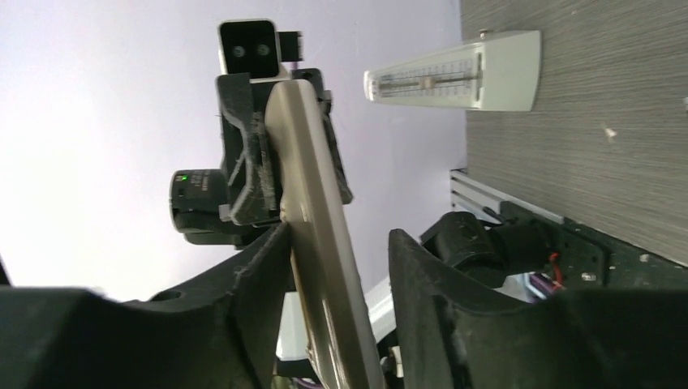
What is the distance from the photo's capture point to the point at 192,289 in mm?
80

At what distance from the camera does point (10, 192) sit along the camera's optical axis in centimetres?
65.4

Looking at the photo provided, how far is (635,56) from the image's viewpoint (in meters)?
0.287

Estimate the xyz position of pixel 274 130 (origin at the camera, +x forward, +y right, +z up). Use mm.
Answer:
(151, -31, 28)

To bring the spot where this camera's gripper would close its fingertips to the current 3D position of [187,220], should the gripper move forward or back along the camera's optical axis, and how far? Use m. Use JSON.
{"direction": "forward", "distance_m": 0.138}

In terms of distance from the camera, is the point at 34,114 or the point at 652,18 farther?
the point at 34,114

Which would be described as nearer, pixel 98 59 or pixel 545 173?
pixel 545 173

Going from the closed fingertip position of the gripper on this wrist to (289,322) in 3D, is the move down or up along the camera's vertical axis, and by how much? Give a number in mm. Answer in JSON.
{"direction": "down", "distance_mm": 144}

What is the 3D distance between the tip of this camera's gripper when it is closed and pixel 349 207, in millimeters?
579

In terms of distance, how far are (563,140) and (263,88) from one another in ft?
1.091

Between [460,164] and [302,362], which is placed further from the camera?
[460,164]

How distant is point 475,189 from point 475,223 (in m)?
0.233

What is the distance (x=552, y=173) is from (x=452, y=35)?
36.7cm

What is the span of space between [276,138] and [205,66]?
57.0 centimetres

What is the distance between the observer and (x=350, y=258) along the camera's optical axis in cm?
12.8

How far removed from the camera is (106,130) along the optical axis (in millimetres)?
642

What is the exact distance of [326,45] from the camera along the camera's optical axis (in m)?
0.642

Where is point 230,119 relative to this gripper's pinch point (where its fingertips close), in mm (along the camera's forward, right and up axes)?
(50, -63, 60)

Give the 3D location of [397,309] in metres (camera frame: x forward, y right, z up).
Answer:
(0.121, 0.018, -0.039)

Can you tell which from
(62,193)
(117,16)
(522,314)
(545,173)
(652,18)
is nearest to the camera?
(522,314)

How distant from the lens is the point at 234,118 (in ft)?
0.634

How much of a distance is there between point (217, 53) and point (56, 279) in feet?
1.838

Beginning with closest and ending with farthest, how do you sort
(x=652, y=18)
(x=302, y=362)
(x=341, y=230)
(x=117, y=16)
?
(x=341, y=230) → (x=652, y=18) → (x=302, y=362) → (x=117, y=16)

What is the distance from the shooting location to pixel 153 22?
0.604 metres

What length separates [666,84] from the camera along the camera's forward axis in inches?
10.46

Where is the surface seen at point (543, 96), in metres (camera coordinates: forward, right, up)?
(0.407, 0.231, 0.116)

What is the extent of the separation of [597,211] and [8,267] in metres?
0.992
